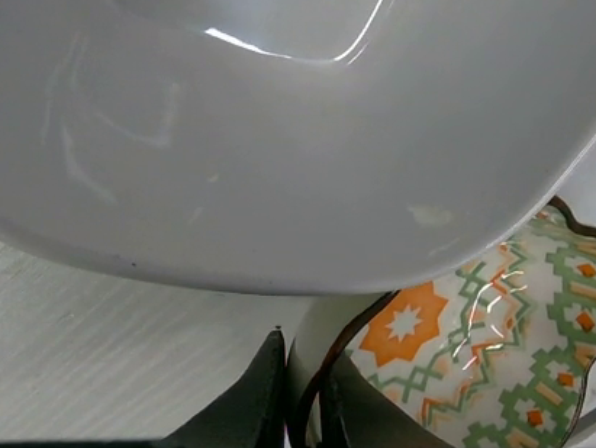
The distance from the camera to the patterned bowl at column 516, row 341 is 6.6 in.
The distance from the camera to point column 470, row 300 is 6.5 in.
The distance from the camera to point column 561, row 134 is 3.7 in.
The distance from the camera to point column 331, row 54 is 4.8 in.
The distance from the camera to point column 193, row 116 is 4.4 in.
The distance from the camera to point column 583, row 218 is 7.1 in.
